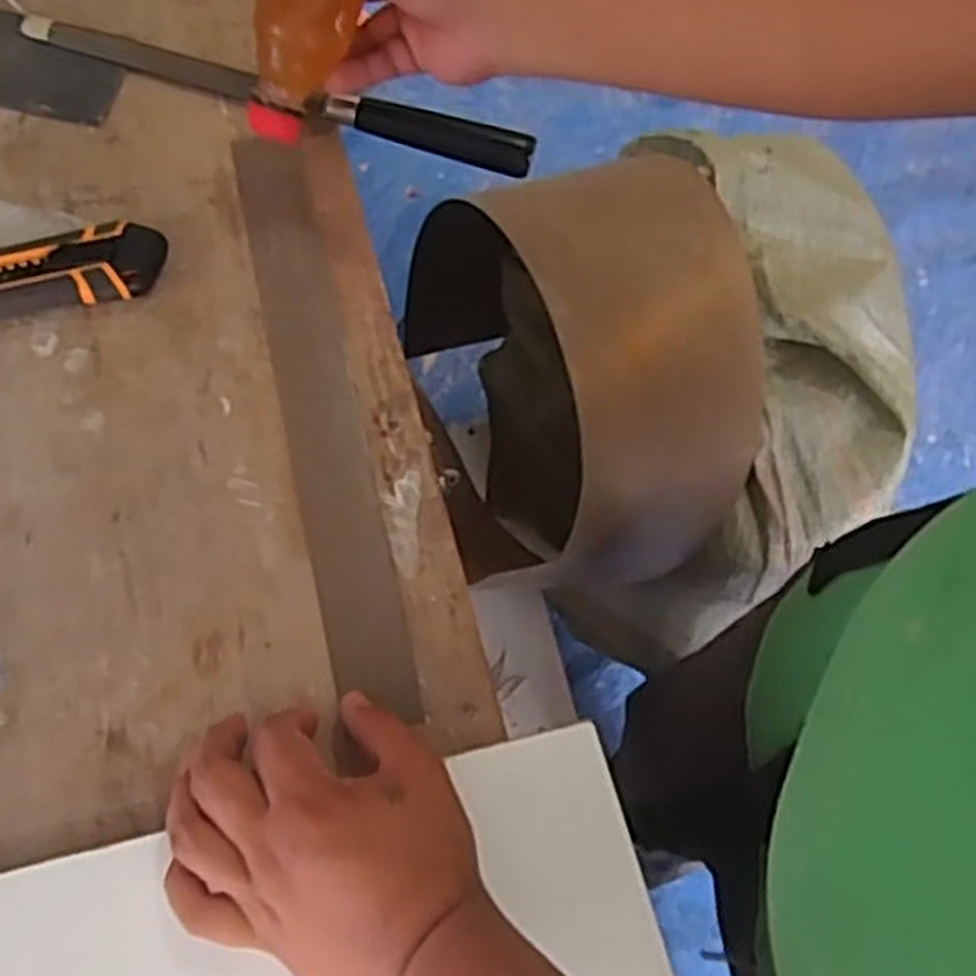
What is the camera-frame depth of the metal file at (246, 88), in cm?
59.6
